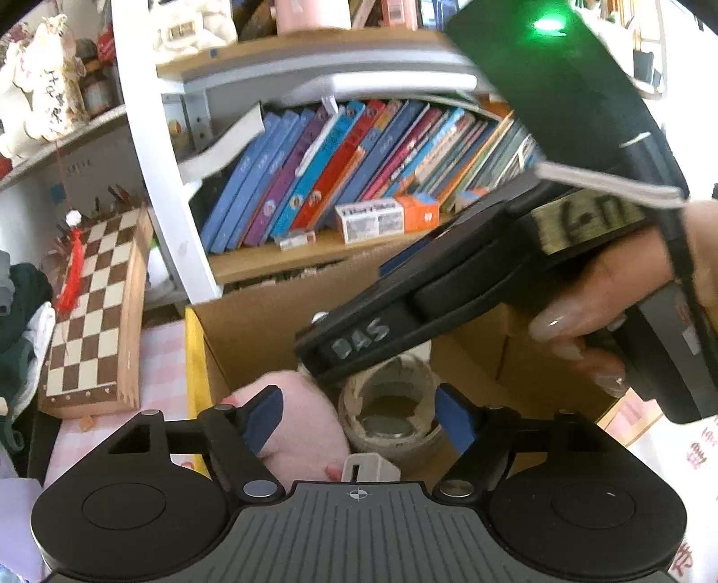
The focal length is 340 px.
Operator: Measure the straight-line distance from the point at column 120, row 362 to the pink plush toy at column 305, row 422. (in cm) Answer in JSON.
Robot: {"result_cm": 22.5}
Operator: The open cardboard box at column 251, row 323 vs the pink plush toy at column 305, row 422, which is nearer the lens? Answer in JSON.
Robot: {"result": "pink plush toy"}
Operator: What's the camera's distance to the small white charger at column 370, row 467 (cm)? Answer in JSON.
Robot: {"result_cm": 18.1}
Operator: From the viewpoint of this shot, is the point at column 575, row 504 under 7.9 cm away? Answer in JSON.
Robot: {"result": true}
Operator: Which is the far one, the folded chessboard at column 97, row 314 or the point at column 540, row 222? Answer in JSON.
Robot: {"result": "folded chessboard at column 97, row 314"}
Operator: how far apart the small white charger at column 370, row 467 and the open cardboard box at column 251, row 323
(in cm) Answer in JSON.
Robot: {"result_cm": 14.4}
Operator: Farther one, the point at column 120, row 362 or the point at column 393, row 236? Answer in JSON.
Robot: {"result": "point at column 393, row 236"}
